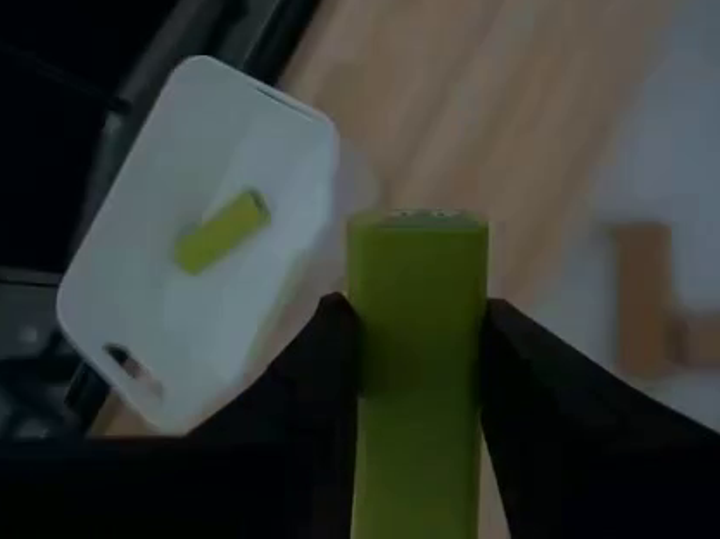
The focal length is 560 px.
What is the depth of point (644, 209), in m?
0.29
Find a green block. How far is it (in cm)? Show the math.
Position in the image: (239, 218)
Edges: (178, 264), (263, 201)
Size in the image = √((263 - 178)² + (264 - 201)²) = 106 px
Physical size ≈ 7.9 cm
Distance = focal length × physical size / size in the image = 560 × 7.9 / 106 = 41.7 cm
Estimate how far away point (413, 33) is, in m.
0.38
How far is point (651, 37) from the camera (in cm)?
31.2
